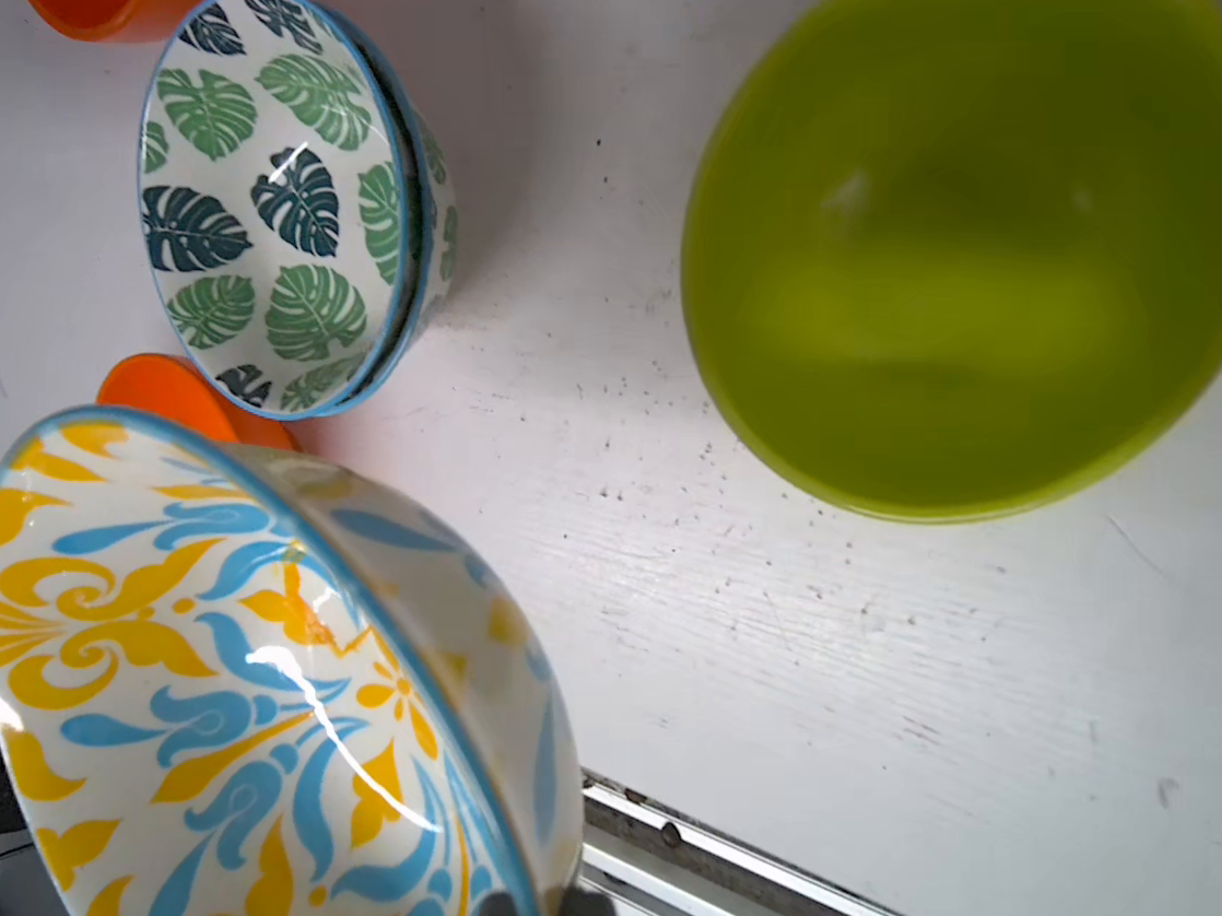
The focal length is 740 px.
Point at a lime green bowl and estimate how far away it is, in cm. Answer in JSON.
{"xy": [988, 210], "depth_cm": 18.6}
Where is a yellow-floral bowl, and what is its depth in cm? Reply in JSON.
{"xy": [289, 748], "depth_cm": 14.9}
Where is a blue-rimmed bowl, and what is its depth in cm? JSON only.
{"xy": [281, 214], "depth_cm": 28.1}
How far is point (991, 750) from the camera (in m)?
0.225
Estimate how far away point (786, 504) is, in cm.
23.9
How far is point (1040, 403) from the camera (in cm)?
17.9
